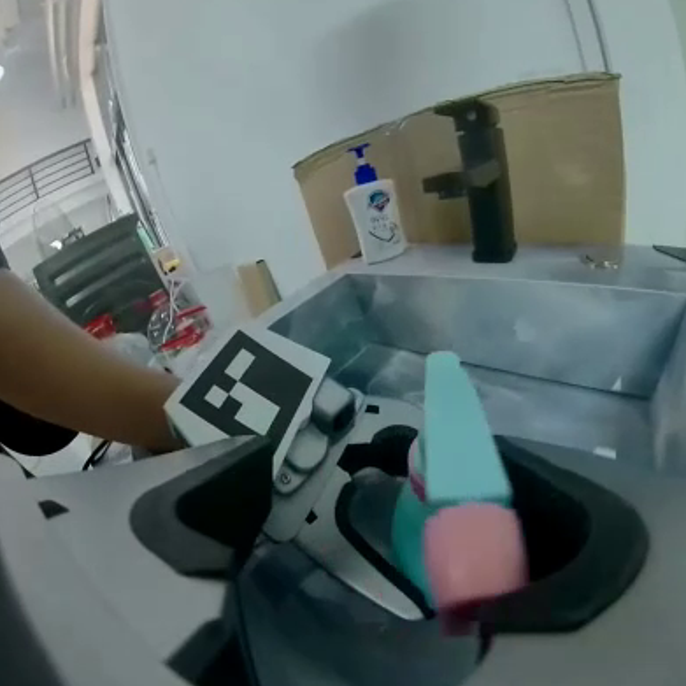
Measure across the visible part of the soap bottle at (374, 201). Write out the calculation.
True span ≈ 7.1 cm
Endpoints: (349, 209), (395, 195)
Apparent span = √((395 - 349)² + (209 - 195)²) = 48 px
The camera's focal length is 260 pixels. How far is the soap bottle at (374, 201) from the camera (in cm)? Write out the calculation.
Depth = focal length · true span / apparent span = 260 · 7.1 / 48 = 38.5 cm
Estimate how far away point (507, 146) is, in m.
0.29
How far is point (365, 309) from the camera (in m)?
0.42
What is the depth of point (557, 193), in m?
0.28
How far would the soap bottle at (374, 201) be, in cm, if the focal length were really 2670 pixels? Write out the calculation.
Depth = focal length · true span / apparent span = 2670 · 7.1 / 48 = 394.9 cm
